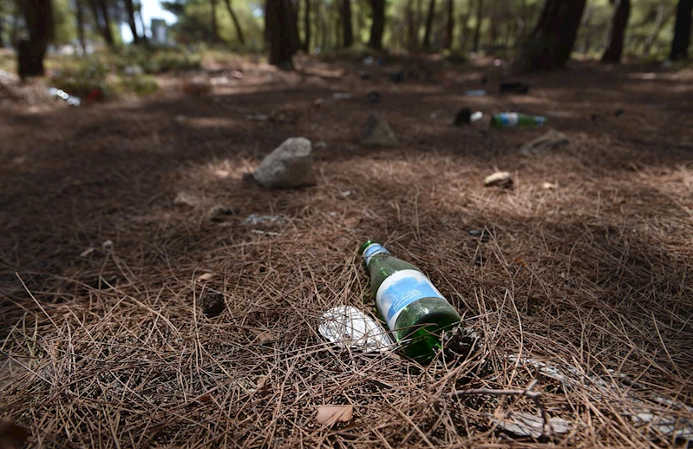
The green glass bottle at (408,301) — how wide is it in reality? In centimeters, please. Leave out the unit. 6.1
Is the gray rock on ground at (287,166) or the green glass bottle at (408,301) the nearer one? green glass bottle
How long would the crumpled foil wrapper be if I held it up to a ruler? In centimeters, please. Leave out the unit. 8.2
